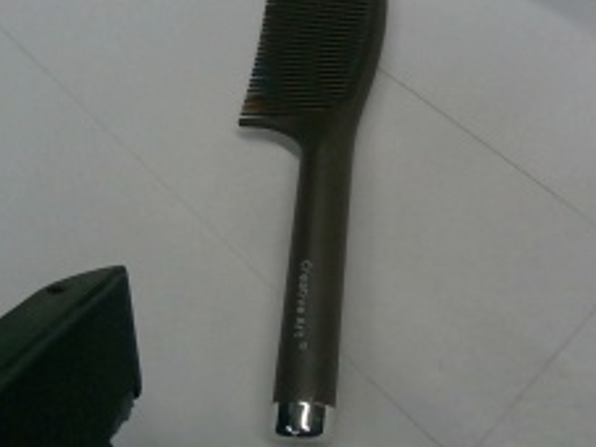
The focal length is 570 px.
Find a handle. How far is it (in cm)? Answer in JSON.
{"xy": [305, 395], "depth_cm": 16.6}
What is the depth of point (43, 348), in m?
0.07
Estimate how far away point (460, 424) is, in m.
0.18
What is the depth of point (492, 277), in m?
0.20
